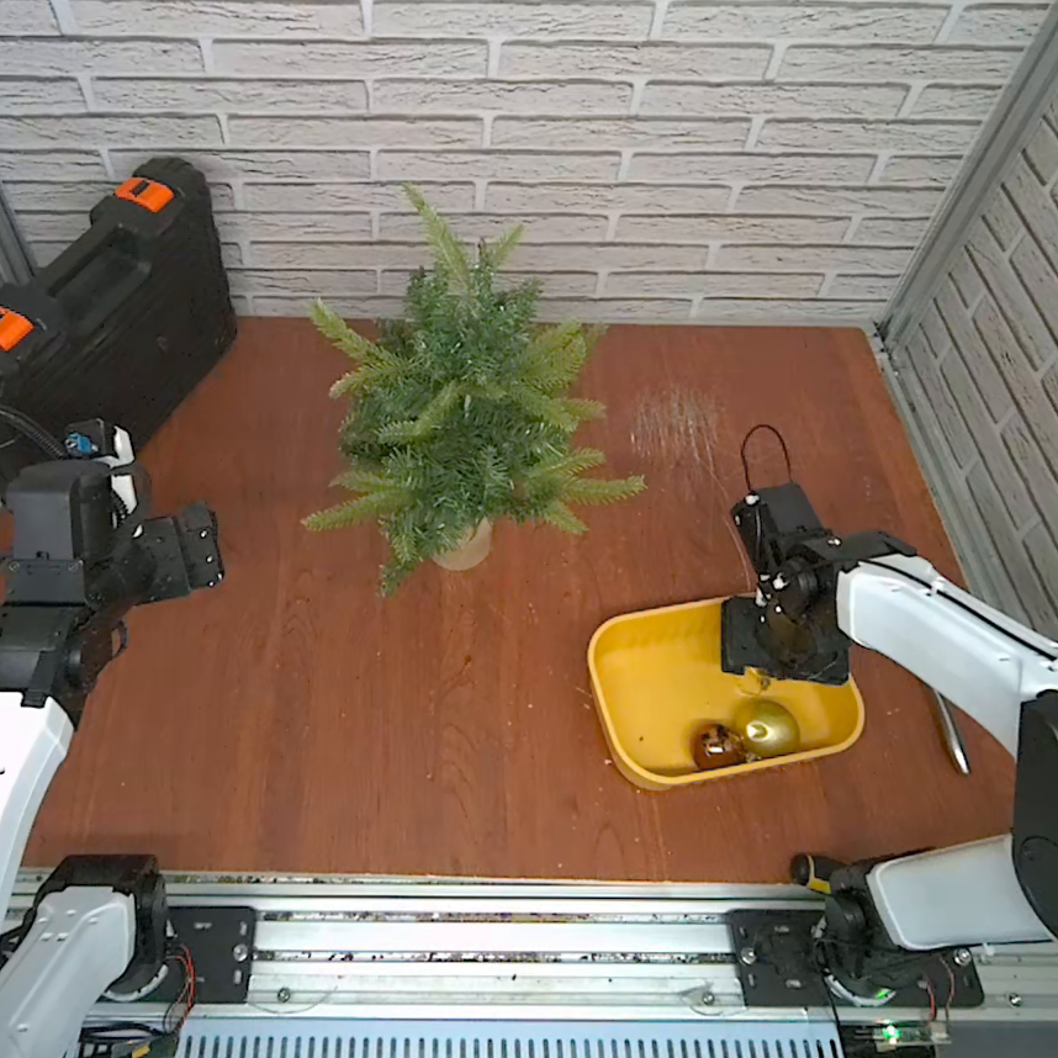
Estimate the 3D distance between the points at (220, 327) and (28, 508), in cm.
60.5
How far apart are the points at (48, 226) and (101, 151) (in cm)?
15.1
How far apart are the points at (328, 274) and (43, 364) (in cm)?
44.6
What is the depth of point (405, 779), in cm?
85.3
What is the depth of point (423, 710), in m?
0.896
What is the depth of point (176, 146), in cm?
106.3
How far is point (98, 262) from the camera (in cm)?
92.7
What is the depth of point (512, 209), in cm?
113.4
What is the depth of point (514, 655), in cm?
93.2
